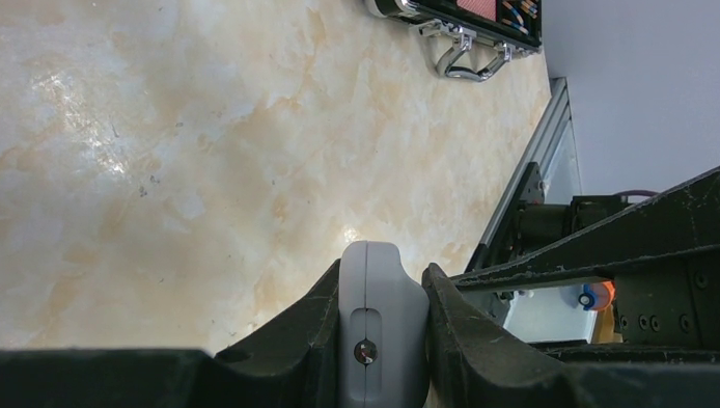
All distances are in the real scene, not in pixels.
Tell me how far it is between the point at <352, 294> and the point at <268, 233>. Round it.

around 16 cm

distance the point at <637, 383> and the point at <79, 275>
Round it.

around 20 cm

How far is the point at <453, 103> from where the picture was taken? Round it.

around 42 cm

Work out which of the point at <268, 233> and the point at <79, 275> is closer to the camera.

the point at <79, 275>

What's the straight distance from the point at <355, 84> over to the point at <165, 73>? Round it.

around 13 cm

